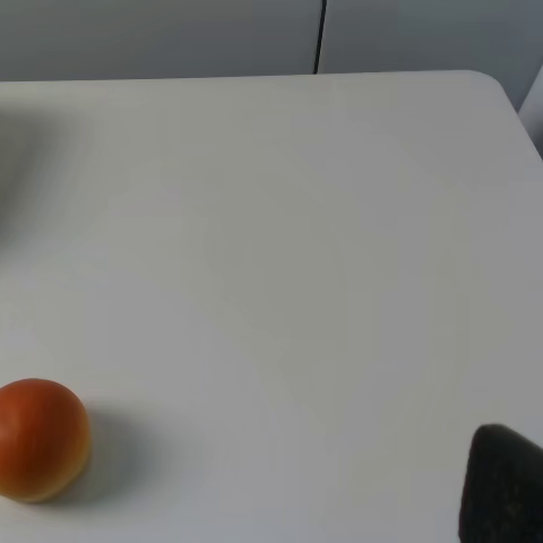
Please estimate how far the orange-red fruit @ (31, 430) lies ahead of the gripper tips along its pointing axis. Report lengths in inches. 7.8 in
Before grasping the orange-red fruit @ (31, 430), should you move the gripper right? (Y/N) N
